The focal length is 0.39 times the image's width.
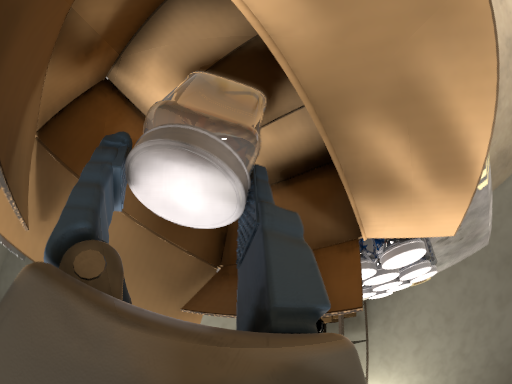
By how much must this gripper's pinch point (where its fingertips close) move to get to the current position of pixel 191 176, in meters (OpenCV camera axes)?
(-0.024, -0.001, -0.050)

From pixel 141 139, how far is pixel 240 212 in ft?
0.223

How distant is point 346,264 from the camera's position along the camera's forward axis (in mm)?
129

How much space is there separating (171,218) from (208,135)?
70 mm

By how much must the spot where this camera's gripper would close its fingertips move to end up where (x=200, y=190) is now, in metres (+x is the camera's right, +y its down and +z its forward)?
(-0.021, 0.006, -0.042)

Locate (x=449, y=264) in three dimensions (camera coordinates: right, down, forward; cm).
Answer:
(89.9, 33.7, 56.6)

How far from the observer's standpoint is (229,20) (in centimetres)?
11.9

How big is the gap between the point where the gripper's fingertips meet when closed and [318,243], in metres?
0.092

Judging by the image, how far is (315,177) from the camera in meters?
0.228

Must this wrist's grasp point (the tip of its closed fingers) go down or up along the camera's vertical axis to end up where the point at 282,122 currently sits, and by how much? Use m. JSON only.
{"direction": "up", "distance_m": 0.064}

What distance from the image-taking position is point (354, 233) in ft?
0.525

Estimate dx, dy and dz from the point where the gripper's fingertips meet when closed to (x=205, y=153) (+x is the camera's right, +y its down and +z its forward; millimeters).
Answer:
(-14, -10, -61)

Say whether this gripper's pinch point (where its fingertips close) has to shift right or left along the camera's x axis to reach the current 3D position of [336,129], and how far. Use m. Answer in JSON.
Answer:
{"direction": "right", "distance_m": 0.042}

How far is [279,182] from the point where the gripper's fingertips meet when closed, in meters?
0.126

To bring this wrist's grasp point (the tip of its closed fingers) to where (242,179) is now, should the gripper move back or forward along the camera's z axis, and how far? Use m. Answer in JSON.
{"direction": "back", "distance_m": 0.046}

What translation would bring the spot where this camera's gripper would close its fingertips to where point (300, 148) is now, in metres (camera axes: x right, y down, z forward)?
(0.058, -0.042, 0.072)

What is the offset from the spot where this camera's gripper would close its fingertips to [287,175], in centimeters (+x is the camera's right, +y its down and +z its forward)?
(4.8, -1.4, 10.5)

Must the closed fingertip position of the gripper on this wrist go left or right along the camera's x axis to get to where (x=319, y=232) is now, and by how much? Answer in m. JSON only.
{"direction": "right", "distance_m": 0.069}

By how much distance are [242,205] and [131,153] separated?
0.216ft

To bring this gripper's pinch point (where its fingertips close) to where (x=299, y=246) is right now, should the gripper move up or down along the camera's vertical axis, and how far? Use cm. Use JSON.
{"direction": "down", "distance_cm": 2.7}
